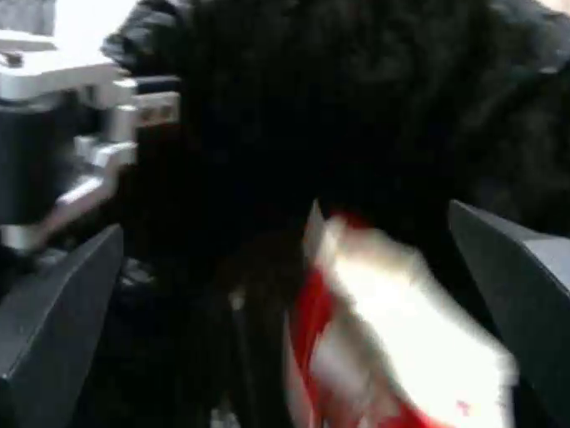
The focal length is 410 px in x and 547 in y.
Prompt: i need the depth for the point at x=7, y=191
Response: It's roughly 11.4cm from the lens.

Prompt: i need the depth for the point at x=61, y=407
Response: It's roughly 8.9cm from the lens.

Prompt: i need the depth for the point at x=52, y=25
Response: It's roughly 39.2cm from the lens.

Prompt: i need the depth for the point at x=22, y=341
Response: It's roughly 7.6cm from the lens.

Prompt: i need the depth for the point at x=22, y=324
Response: It's roughly 8.0cm from the lens.

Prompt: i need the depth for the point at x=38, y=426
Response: It's roughly 7.9cm from the lens.

